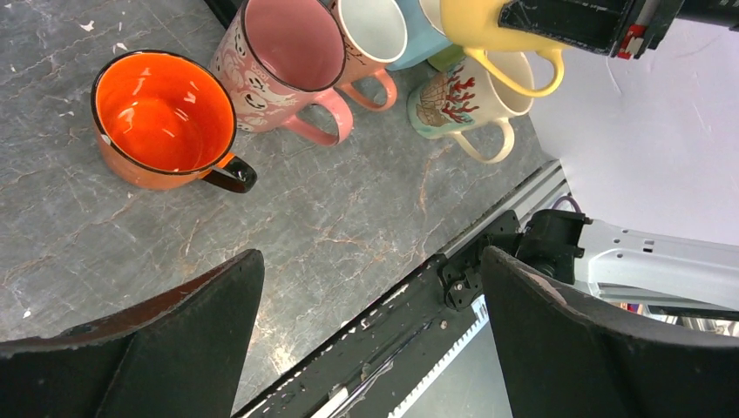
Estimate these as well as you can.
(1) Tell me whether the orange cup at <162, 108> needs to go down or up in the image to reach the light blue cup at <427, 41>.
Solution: up
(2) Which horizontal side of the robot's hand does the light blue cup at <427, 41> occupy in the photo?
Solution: right
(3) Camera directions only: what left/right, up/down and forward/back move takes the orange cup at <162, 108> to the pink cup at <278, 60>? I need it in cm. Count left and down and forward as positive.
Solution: (-8.1, -6.1, 5.6)
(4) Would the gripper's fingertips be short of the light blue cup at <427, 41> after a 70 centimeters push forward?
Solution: no
